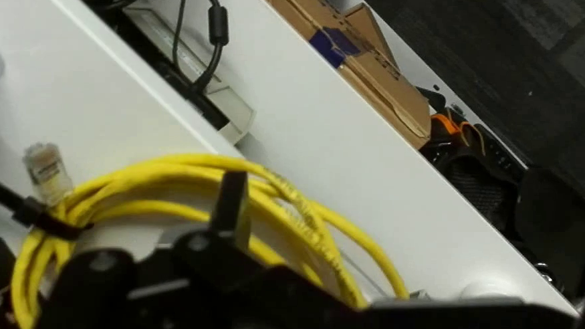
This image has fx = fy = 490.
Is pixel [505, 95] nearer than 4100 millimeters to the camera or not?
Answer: yes
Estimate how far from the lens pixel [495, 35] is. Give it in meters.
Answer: approximately 1.835 meters
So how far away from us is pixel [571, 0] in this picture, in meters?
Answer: approximately 1.737 meters
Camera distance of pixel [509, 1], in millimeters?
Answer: approximately 1792 millimeters
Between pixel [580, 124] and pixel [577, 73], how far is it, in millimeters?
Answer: approximately 191 millimeters
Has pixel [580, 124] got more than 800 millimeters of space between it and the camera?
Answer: yes
